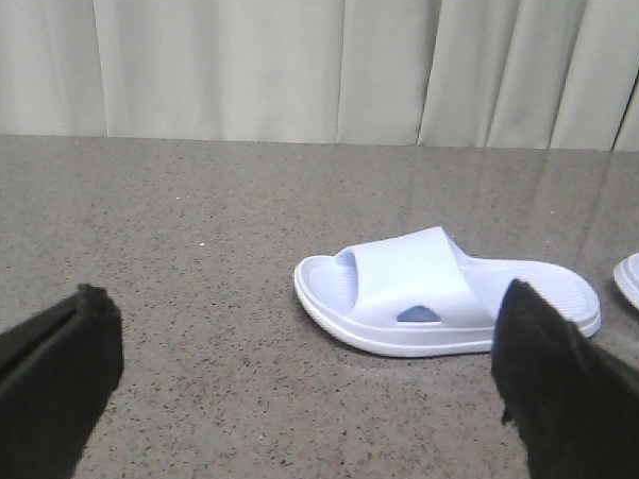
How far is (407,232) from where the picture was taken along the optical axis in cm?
53.8

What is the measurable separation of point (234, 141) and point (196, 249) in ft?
0.95

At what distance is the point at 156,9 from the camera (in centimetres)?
64.1

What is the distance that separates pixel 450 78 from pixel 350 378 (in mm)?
484

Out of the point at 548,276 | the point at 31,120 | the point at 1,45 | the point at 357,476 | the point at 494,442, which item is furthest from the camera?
the point at 31,120

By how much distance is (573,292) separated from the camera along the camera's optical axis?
0.41 meters

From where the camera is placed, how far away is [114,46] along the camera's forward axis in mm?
659

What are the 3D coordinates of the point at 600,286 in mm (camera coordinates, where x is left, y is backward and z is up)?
(-247, -463, -41)

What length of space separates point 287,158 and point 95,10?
0.971ft

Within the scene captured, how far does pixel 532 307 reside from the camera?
9.2cm

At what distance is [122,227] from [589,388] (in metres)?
0.50

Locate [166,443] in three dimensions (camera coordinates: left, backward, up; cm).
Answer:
(8.9, -31.0, -11.8)

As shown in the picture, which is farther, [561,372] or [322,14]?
[322,14]

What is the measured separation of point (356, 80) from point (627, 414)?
2.198 ft

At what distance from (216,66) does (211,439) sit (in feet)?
1.68

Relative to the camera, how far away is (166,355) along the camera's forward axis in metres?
0.37

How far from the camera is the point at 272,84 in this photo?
0.70m

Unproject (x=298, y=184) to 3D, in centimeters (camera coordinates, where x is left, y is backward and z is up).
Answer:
(2.6, -62.3, 6.7)

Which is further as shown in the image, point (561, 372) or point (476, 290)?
point (476, 290)

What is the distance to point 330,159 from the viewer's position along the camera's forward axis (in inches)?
27.46

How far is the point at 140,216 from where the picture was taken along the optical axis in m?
0.54

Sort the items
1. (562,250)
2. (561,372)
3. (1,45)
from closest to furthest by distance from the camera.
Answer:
(561,372), (562,250), (1,45)
